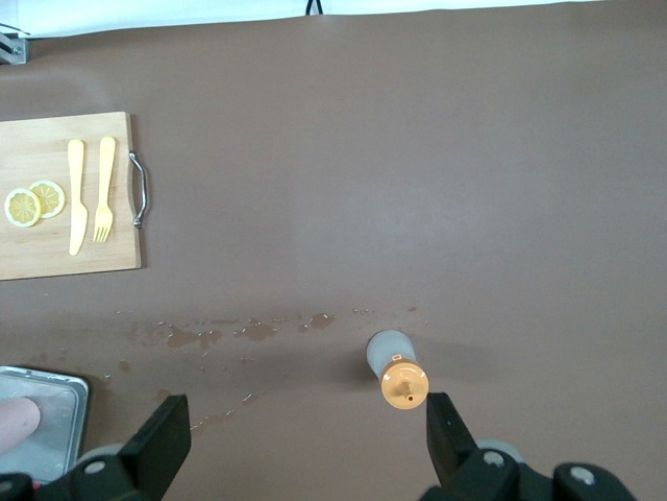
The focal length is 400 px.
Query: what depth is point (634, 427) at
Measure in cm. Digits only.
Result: 60.0
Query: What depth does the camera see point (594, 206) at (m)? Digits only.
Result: 0.607
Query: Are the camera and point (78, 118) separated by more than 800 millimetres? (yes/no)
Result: no
